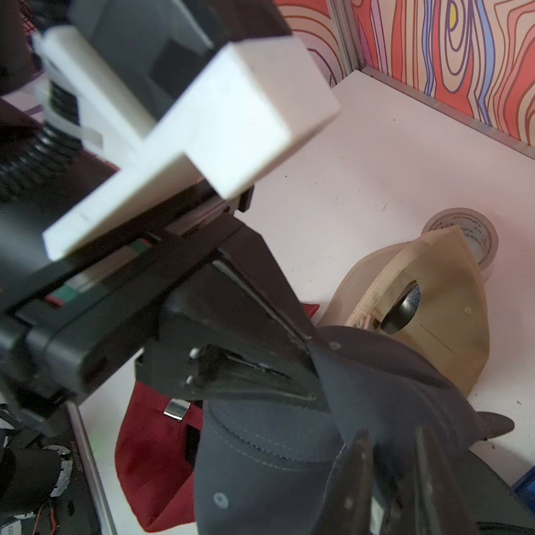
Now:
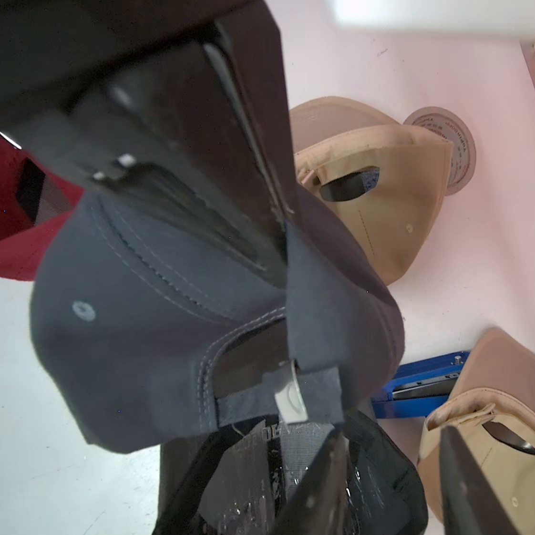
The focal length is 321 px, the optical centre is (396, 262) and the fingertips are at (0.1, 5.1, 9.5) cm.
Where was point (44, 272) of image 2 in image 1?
[196, 484]
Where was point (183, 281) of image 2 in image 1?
[270, 443]
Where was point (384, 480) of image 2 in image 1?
out of view
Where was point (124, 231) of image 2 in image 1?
[224, 421]
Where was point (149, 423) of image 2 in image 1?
out of view
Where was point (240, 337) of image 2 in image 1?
[338, 478]
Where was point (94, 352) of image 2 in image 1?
out of view
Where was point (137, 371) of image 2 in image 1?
out of view
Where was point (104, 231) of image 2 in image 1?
[215, 427]
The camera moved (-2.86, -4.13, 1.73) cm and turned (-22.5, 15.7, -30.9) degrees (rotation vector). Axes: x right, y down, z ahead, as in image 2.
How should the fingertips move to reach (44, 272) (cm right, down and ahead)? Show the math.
Same point in image 1: (196, 484)
Lens distortion: small, but non-square pixels can throw off triangulation
Depth by eye ≈ 12.7 cm
Right of the camera = (x − centre x) × depth ÷ focal length = (44 − 396) × 12.7 ÷ 321 = -13.9 cm
Down from the camera = (y − centre y) × depth ÷ focal length = (272 − 262) × 12.7 ÷ 321 = 0.4 cm
From the fingertips = (right, down, depth) − fingertips = (-13.9, 0.4, 12.7) − (0.1, 5.1, 9.5) = (-14.0, -4.7, 3.2) cm
If I closed now, would that point be between the fingertips? no
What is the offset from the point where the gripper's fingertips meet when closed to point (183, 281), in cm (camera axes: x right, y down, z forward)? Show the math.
Same point in image 1: (270, 443)
Lens distortion: small, but non-square pixels can throw off triangulation
Depth by eye ≈ 12.8 cm
Right of the camera = (x − centre x) × depth ÷ focal length = (183 − 396) × 12.8 ÷ 321 = -8.5 cm
Down from the camera = (y − centre y) × depth ÷ focal length = (281 − 262) × 12.8 ÷ 321 = 0.8 cm
From the fingertips = (right, down, depth) − fingertips = (-8.5, 0.8, 12.8) − (0.1, 5.1, 9.5) = (-8.6, -4.3, 3.3) cm
If I closed now, would that point be between the fingertips? no
